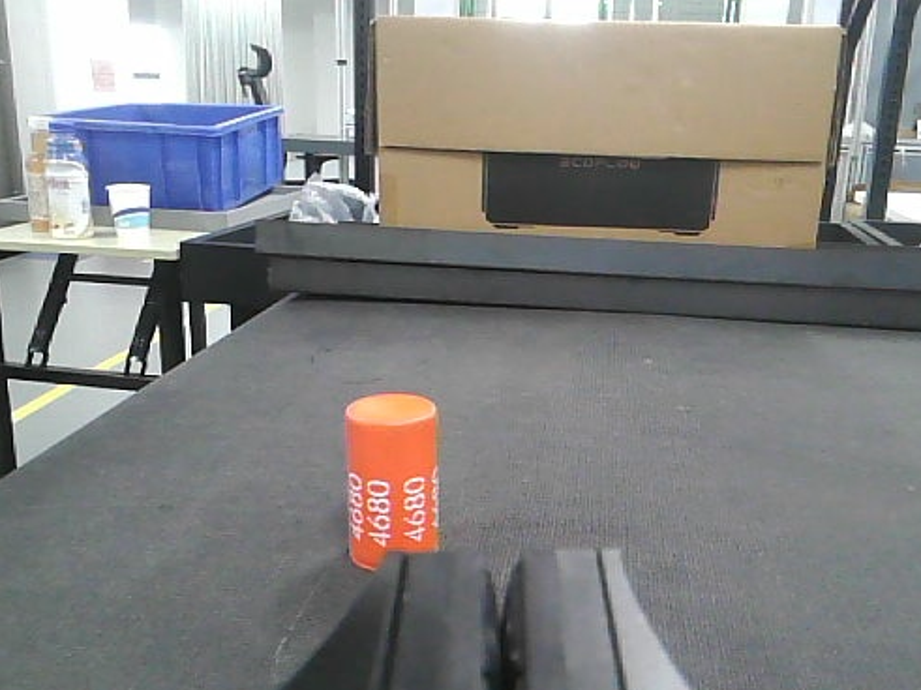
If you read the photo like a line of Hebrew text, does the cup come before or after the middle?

after

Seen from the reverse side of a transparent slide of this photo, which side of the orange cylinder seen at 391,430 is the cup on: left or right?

right

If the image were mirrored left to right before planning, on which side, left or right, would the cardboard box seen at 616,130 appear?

left

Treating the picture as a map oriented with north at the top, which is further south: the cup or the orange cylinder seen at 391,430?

the orange cylinder

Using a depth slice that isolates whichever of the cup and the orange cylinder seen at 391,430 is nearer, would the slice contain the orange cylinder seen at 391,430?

yes

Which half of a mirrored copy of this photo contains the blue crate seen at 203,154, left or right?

right

